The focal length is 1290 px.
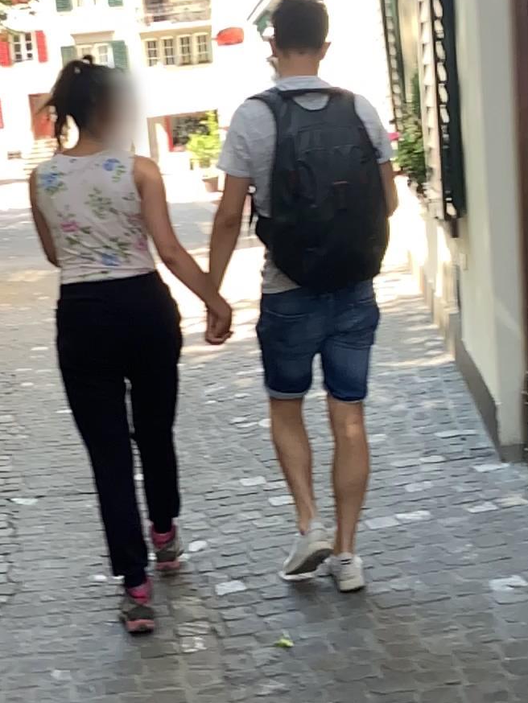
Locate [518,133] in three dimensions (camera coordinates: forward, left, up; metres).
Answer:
(4.78, -0.93, 0.80)

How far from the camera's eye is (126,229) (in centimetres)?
376

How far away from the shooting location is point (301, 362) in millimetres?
3782

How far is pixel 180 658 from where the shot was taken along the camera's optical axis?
3575mm

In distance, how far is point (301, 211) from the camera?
354cm

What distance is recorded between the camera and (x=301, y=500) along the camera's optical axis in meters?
4.01

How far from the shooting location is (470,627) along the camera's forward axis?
142 inches

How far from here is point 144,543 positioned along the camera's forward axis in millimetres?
3987

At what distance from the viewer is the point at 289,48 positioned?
3.58 metres

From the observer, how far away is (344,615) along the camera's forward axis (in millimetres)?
3781
